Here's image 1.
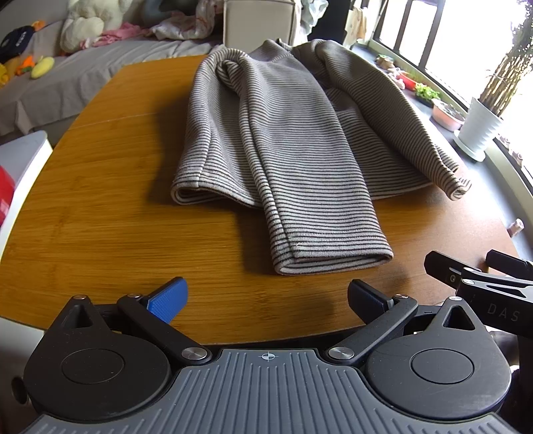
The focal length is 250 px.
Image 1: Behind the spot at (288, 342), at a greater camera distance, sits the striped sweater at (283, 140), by 3.8 inches.
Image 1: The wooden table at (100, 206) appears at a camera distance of 7.3 inches.
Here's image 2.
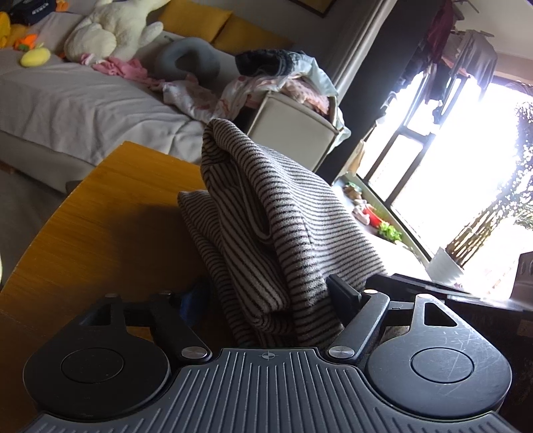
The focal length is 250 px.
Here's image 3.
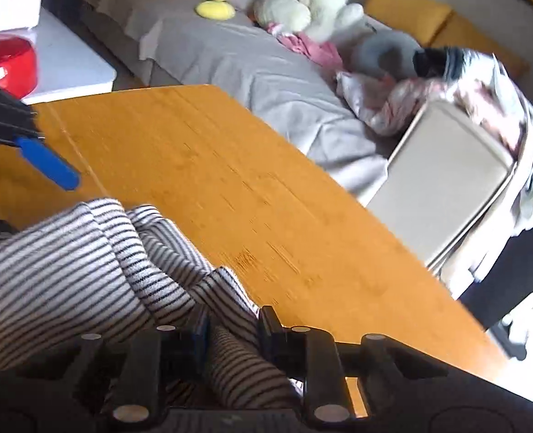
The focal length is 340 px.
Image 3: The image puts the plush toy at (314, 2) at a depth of 49.7 inches.
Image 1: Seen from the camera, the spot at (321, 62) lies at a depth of 12.9 inches.
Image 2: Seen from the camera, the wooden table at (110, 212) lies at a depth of 6.9 inches.
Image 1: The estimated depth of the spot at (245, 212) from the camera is 7.7 inches.
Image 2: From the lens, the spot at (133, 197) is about 8.1 inches away.
